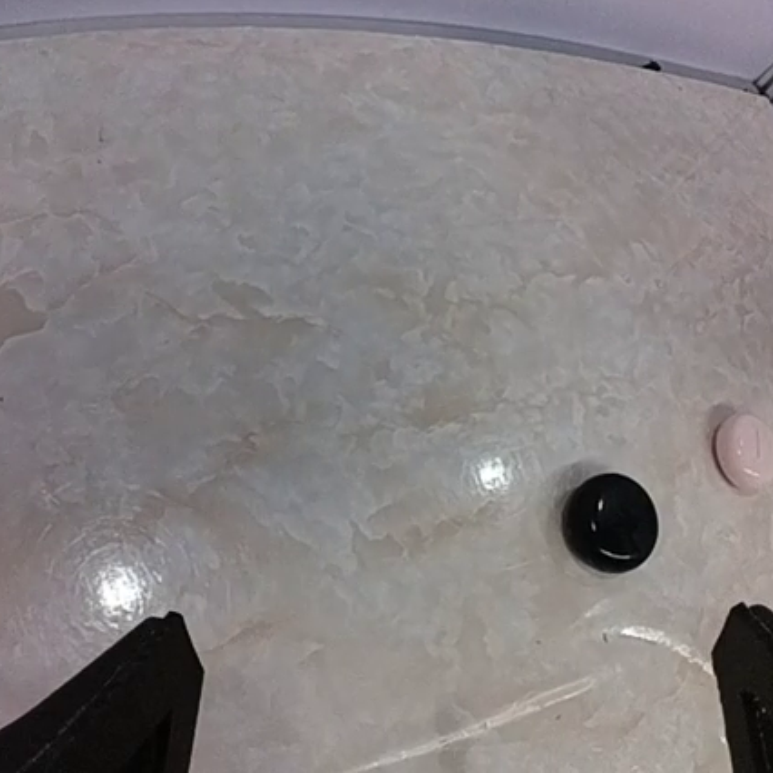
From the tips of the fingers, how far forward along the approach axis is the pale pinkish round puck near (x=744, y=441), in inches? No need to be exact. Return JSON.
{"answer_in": 9}
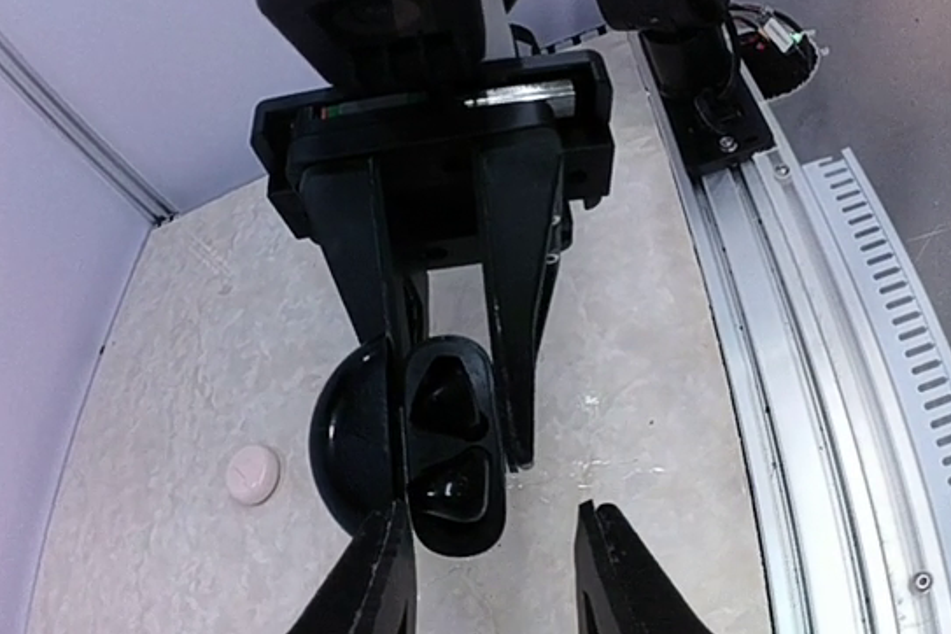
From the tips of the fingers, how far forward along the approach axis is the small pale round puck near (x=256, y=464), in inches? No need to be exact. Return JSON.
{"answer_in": 9}
